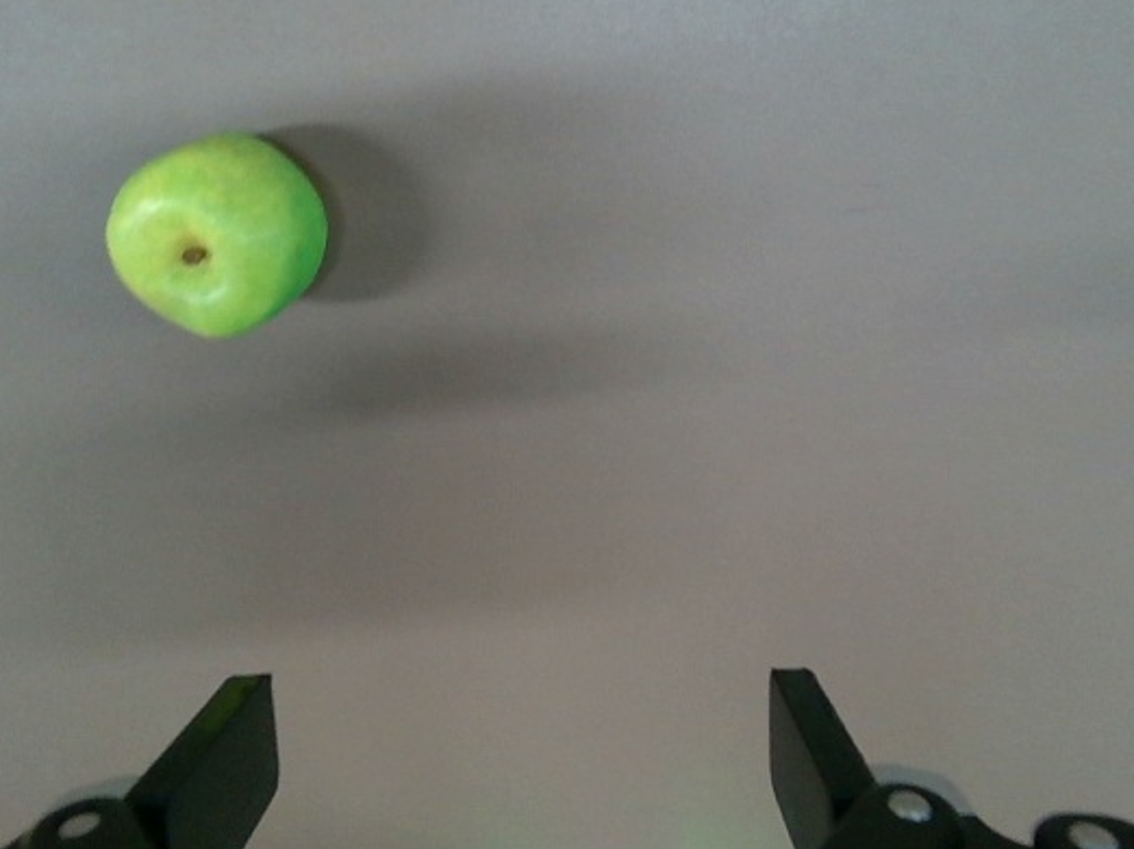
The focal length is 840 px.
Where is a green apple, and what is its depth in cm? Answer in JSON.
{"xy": [218, 226], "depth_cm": 31.4}
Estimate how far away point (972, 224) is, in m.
0.37
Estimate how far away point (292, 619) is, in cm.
47.5
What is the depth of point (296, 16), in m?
0.34
